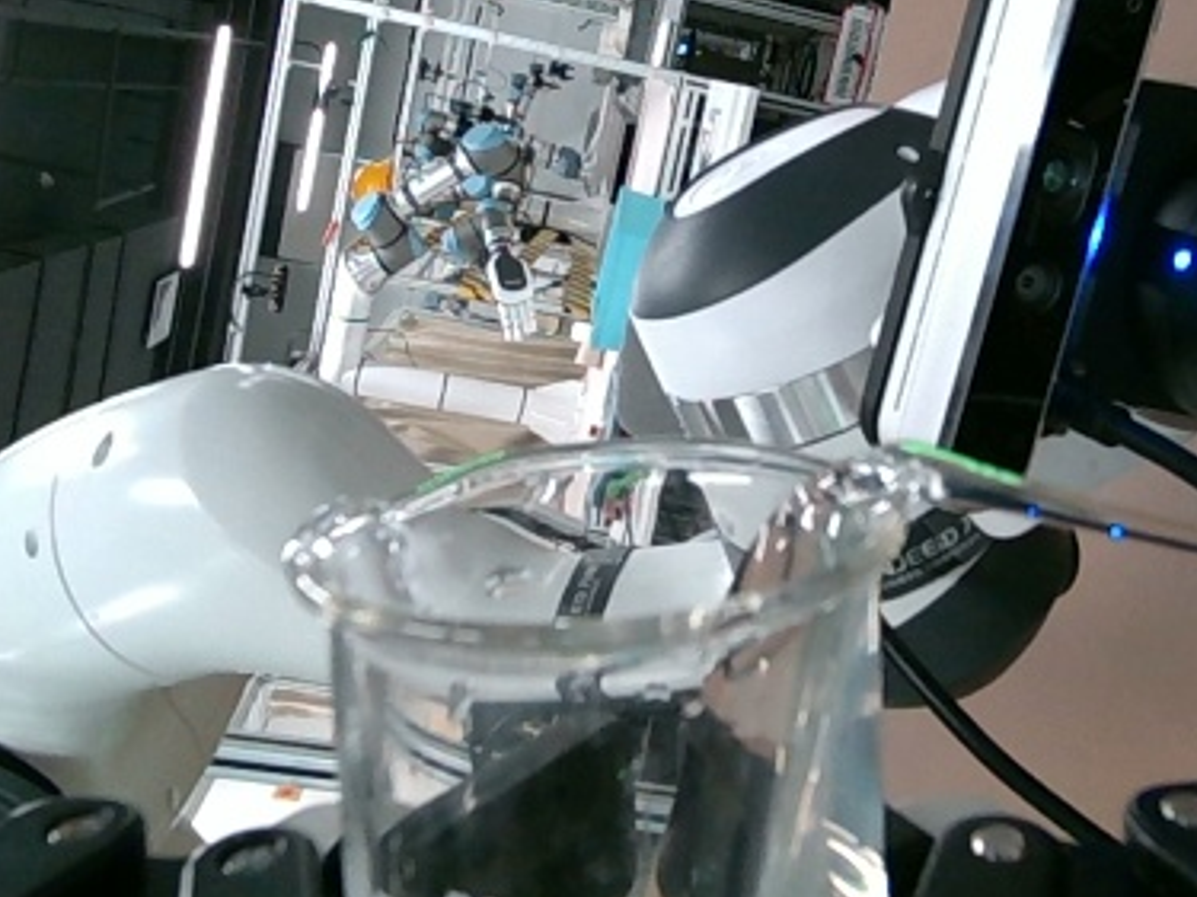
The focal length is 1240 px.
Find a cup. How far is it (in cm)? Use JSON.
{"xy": [608, 675], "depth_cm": 9.4}
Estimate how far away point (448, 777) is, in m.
0.10
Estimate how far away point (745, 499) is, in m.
0.14
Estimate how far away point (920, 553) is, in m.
0.34
